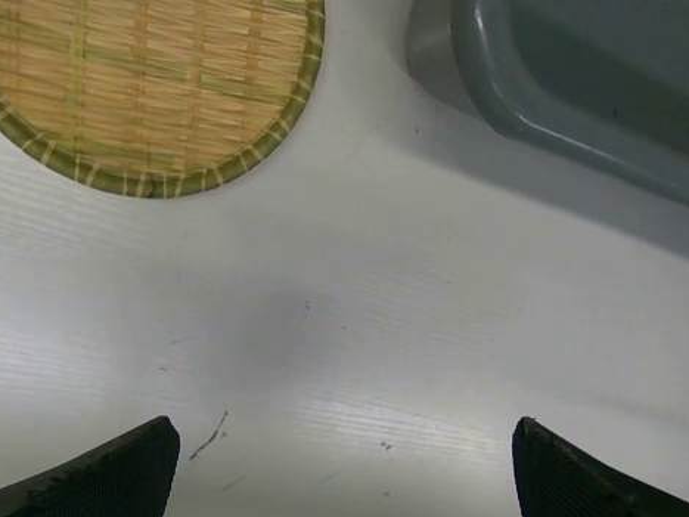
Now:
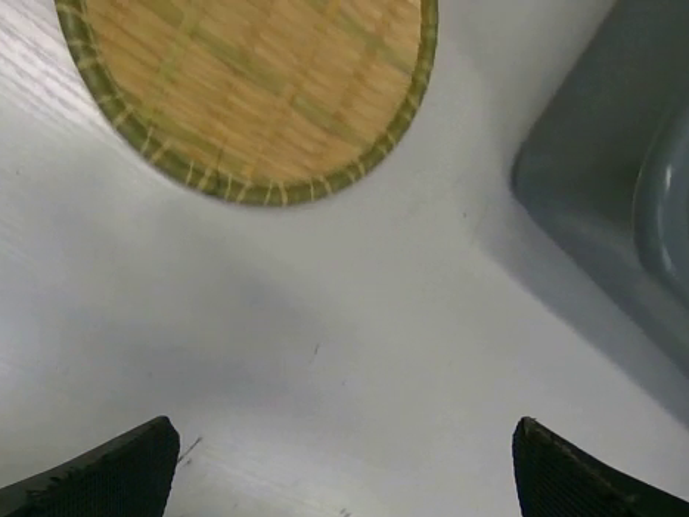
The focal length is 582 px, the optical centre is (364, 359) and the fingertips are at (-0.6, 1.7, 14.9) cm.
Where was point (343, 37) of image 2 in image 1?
[225, 1]
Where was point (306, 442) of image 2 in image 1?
[326, 392]
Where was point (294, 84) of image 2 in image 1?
[195, 65]
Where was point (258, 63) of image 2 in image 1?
[154, 56]
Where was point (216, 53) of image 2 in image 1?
[111, 63]
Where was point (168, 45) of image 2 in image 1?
[66, 71]
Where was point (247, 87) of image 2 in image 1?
[152, 84]
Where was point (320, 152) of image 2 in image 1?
[242, 122]
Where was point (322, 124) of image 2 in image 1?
[235, 94]
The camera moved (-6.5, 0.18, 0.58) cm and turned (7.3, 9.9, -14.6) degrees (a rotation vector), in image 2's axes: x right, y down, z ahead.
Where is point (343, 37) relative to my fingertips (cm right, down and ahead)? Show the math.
Match in image 1: (225, 1)
Lens distortion: small
Without the rotation = (225, 1) rotated by (-7.3, -9.9, 14.6) degrees = (214, 49)
Disparity in x = 214 − 343 = -129 px
Pixels from centre = 214 − 364 = -150 px
Depth = (focal length × move right − pixels from centre × move ahead) / disparity = (582 × (-6.5) − (-150) × 0.58) / (-129) = (-3783 − (-87)) / (-129) = -3696 / (-129) = 28.7 cm
Right of the camera ≈ -1.1 cm
Down from the camera ≈ -16.1 cm
Offset = (right, down, depth) − fingertips = (-1.1, -16.1, 28.7) − (-0.6, 1.7, 14.9) = (-0.5, -17.8, 13.8) cm
Between the fingers? no
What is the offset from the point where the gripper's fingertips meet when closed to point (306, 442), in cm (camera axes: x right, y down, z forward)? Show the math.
Match in image 1: (326, 392)
Lens distortion: small
Without the rotation = (326, 392) rotated by (-7.3, -9.9, 14.6) degrees = (205, 444)
Disparity in x = 205 − 306 = -101 px
Pixels from centre = 205 − 364 = -159 px
Depth = (focal length × move right − pixels from centre × move ahead) / disparity = (582 × (-6.5) − (-159) × 0.58) / (-101) = (-3783 − (-92.22)) / (-101) = -3690.78 / (-101) = 36.5 cm
Right of the camera = (x − centre x) × depth / focal length = (306 − 364) × 36.5 / 582 = -3.6 cm
Down from the camera = (y − centre y) × depth / focal length = (442 − 359) × 36.5 / 582 = 5.2 cm
Offset = (right, down, depth) − fingertips = (-3.6, 5.2, 36.5) − (-0.6, 1.7, 14.9) = (-3.0, 3.5, 21.6) cm
Between the fingers? no
